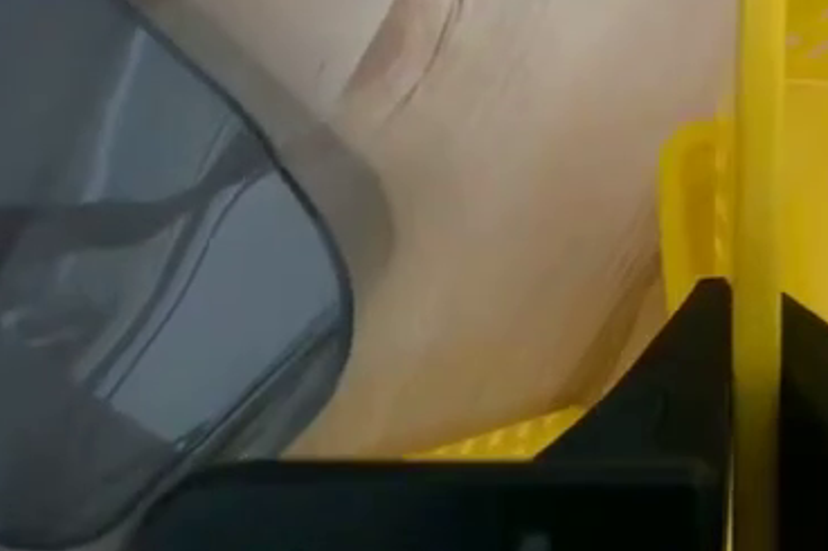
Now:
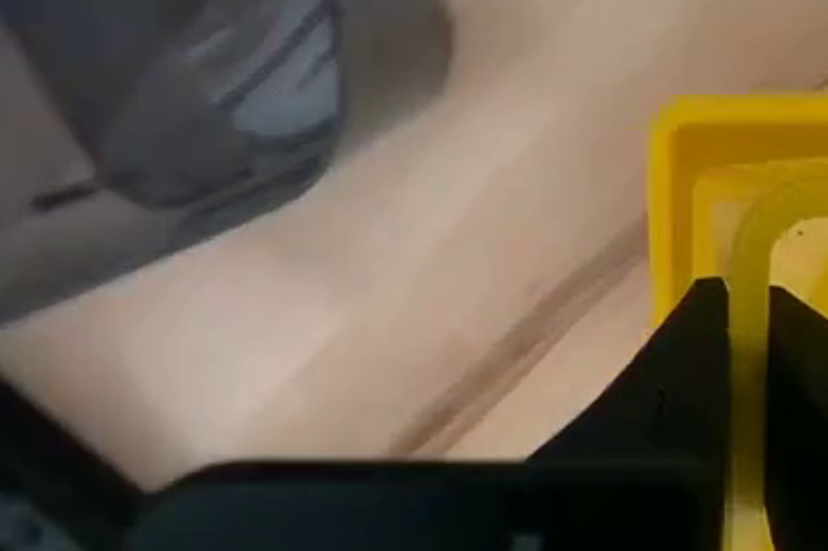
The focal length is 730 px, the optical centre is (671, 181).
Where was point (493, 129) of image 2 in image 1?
[397, 301]
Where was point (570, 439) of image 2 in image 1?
on the gripper
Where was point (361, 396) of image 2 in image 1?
out of view
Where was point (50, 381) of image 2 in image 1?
out of view
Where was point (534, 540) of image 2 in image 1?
on the gripper
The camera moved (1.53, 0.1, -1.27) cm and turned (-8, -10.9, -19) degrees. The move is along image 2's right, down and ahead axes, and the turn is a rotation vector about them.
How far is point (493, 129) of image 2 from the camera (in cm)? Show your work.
In image 1: (397, 301)
Lens distortion: small
Without the rotation = (397, 301) rotated by (8, 10.9, 19) degrees = (539, 128)
Parallax in x = 539 − 493 = 46 px
Pixels from centre = 539 − 671 = -132 px
Depth = (focal length × move right − pixels from centre × move ahead) ÷ parallax = (730 × 1.53 − (-132) × (-1.27)) ÷ 46 = (1116.9 − 167.64) ÷ 46 = 949.26 ÷ 46 = 20.6 cm
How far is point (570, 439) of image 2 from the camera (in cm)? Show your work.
In image 1: it moves with the camera, so can't triangulate
Depth ≈ 6.1 cm
